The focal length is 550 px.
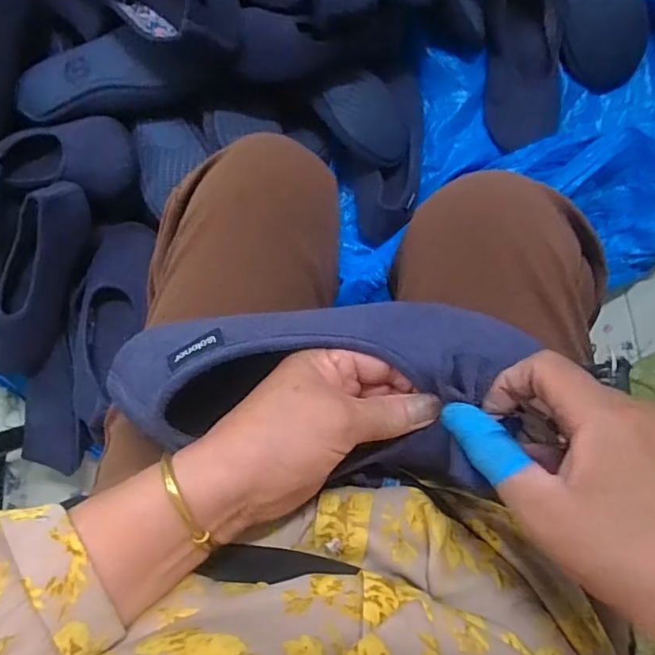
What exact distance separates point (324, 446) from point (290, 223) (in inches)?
6.80

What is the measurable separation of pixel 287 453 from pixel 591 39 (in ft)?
2.597

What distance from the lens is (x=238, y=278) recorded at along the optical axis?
0.361 metres

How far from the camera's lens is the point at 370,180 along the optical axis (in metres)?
0.778

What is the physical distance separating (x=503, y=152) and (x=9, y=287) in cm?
68.2

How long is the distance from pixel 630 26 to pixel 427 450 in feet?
2.501

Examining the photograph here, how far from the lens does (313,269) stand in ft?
1.221

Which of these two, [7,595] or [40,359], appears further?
[40,359]

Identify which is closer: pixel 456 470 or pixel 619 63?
pixel 456 470

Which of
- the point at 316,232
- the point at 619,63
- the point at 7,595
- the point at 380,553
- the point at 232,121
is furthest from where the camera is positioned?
the point at 619,63

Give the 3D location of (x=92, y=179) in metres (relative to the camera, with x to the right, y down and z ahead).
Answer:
(-0.291, -0.183, 0.673)

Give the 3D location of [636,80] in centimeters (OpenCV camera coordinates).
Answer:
(42.8, -34.2, 79.8)

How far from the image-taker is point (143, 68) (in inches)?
26.14

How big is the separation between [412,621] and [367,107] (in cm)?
68.6

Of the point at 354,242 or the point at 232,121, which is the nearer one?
the point at 232,121

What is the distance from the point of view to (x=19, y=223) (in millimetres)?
651

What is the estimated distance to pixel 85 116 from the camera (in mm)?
671

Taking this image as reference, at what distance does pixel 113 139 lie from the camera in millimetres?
679

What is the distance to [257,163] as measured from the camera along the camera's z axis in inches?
14.44

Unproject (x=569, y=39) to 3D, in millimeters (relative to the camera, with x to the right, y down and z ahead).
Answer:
(330, -394, 784)

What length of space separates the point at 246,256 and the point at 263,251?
1.1 cm

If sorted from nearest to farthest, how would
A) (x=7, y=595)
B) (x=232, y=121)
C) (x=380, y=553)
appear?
(x=7, y=595) < (x=380, y=553) < (x=232, y=121)

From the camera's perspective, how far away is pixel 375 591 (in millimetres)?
216
